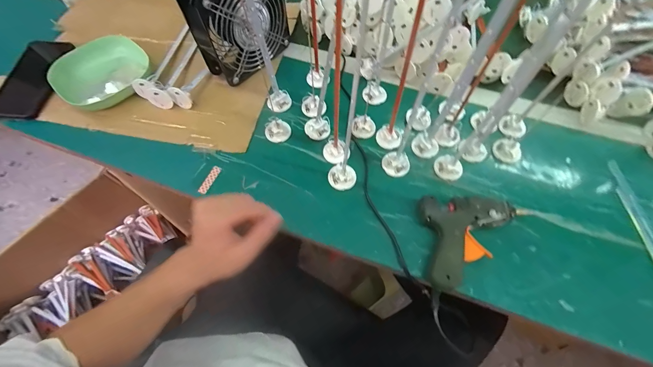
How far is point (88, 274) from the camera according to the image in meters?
0.973

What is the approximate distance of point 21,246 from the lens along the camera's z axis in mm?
822

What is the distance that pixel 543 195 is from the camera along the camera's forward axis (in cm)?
38.8

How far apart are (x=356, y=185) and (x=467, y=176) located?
0.159m

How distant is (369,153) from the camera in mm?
422

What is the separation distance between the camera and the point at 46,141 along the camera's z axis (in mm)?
443

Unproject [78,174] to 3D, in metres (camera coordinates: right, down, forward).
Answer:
(-1.125, -0.041, 1.282)

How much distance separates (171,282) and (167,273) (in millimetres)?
13

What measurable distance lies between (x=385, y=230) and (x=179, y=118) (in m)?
0.375

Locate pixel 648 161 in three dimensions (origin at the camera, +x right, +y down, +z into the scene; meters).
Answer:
(0.468, -0.032, 0.411)

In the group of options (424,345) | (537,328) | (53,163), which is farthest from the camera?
(53,163)

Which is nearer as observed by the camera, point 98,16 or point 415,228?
point 415,228

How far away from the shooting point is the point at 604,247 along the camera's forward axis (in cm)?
36.0

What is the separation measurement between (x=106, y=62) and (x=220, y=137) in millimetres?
285

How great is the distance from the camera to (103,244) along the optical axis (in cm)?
97.5

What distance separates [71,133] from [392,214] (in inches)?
20.11

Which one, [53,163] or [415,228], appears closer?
[415,228]

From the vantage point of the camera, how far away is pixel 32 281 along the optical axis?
870mm

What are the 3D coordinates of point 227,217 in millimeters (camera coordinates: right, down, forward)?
(-105, 37, 301)

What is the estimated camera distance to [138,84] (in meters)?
0.449

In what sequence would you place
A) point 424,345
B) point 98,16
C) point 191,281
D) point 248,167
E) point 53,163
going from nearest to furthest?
1. point 191,281
2. point 248,167
3. point 424,345
4. point 98,16
5. point 53,163

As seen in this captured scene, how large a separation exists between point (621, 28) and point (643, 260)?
0.361m

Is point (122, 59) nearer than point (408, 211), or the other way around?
point (408, 211)
